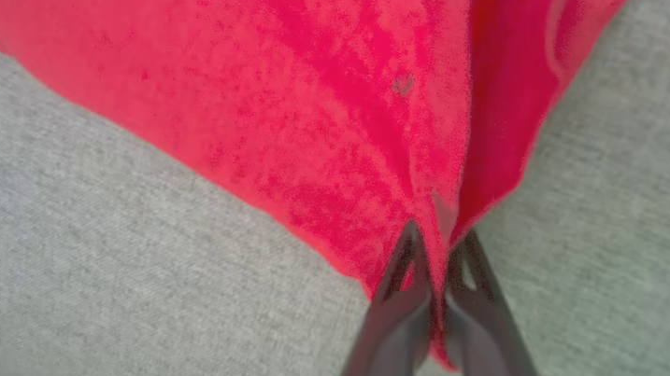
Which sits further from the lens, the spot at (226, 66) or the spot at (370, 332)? the spot at (226, 66)
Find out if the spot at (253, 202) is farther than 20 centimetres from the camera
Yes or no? no
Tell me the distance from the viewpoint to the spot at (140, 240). 13.2 centimetres
